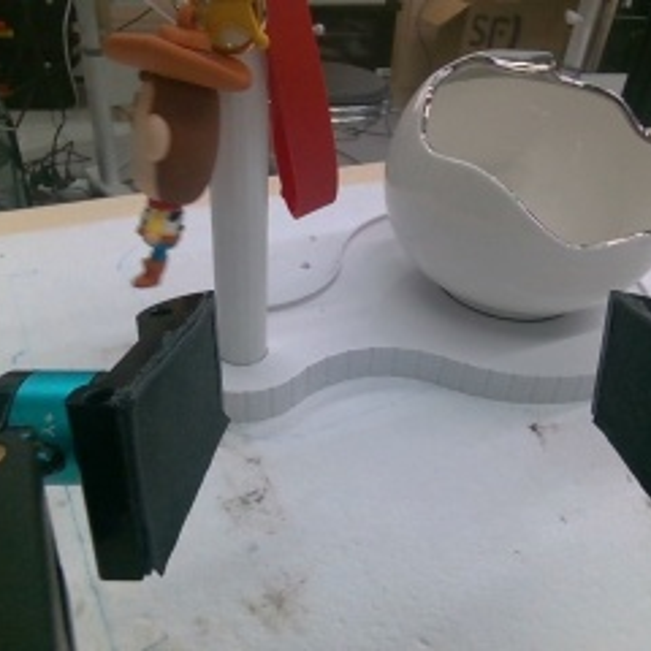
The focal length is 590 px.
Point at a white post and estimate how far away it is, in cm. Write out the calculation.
Location: (245, 139)
Edges: (212, 207), (267, 207)
Size in pixels = 267 - 212 = 55 px
Real size ≈ 1.9 cm
Depth = focal length * real size / size in pixels = 590 * 1.9 / 55 = 20.4 cm
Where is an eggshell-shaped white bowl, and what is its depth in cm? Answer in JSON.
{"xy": [535, 185], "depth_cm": 33.2}
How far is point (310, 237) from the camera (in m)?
0.361
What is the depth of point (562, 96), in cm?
30.2
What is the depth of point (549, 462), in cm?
22.9
